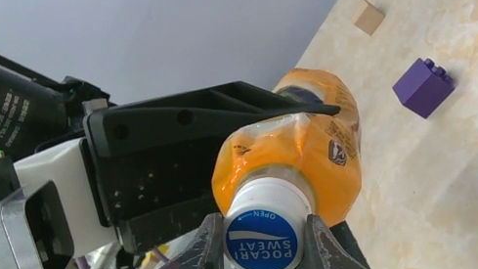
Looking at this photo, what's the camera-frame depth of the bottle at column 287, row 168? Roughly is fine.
The bottle at column 287, row 168 sits about 17 cm away.

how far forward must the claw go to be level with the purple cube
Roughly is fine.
Looks like 22 cm.

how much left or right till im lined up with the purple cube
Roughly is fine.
13 cm right or so.

